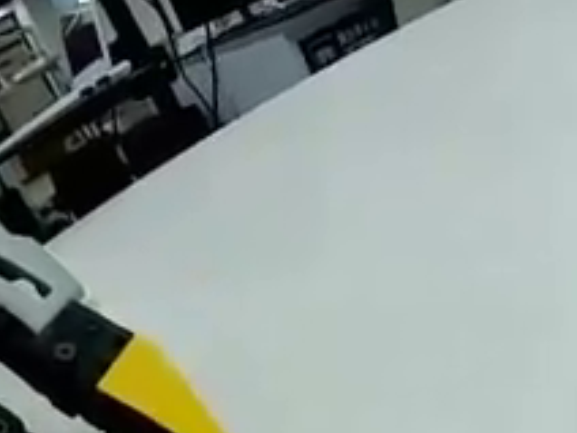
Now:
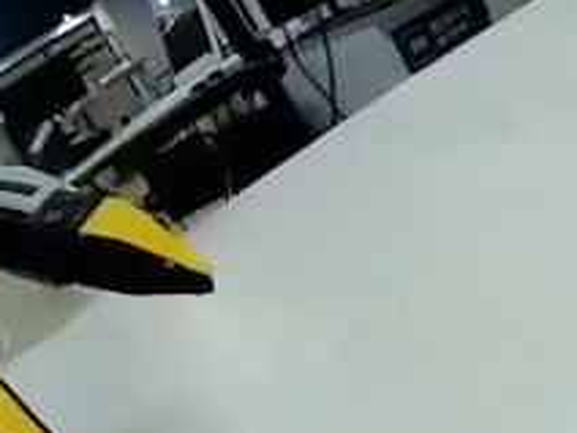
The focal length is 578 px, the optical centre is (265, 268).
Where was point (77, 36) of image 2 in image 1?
out of view
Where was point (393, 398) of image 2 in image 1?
[196, 382]
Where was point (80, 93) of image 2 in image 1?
out of view
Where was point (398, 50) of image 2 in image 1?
[304, 57]
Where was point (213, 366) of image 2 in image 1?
hidden
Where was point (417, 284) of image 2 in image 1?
[240, 282]
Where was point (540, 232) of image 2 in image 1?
[356, 237]
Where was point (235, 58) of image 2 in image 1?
[124, 65]
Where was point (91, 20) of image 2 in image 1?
[10, 15]
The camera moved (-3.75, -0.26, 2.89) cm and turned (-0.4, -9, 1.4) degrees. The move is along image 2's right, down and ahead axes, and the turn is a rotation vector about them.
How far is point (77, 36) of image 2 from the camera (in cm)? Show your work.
In image 1: out of view, so can't triangulate
Estimated depth ≈ 457.4 cm
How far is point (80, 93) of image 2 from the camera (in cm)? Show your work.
In image 1: out of view, so can't triangulate
Estimated depth ≈ 339.7 cm
